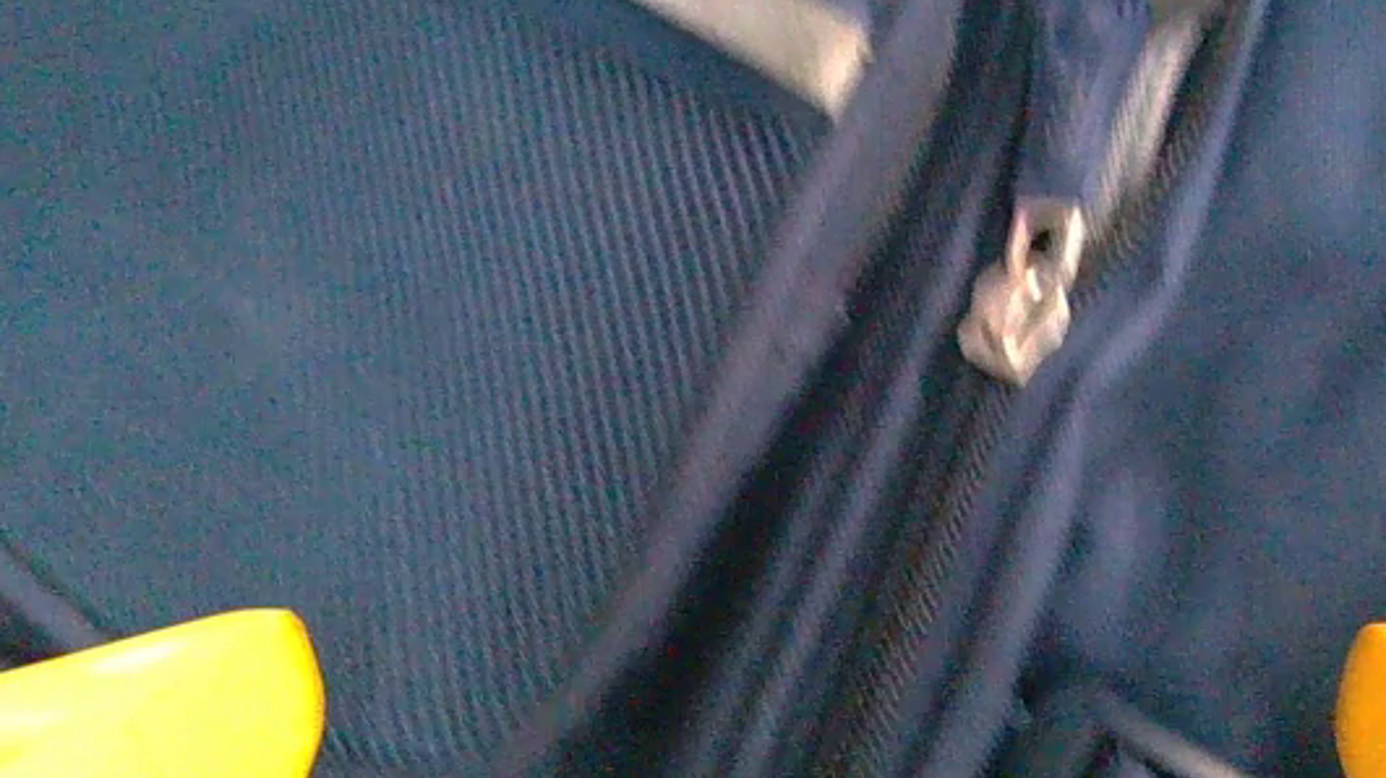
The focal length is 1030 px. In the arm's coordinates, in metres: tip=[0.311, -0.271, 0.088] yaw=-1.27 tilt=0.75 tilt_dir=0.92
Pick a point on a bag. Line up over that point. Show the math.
Bag: pixel (820, 225)
Where the gripper would land: (914, 640)
Gap right in the image ≈ -0.006 m
Gap up in the image ≈ 0.044 m
Image right, in the arm's axes = (cos(yaw), sin(yaw)) = (cos(-1.27), sin(-1.27)) = (0.296, -0.955)
Image up, in the arm's axes = (-sin(yaw), cos(yaw)) = (0.955, 0.296)
Move = gap right · image right + gap up · image up = -0.006 · (0.296, -0.955) + 0.044 · (0.955, 0.296) = (0.040, 0.019) m
Target = tip + move = (0.311, -0.271) + (0.040, 0.019) = (0.351, -0.252) m
Distance to move = √(0.040² + 0.019²) = 0.044 m
Already lined up (within 0.02 m)? 0.044 ≥ 0.02, so no
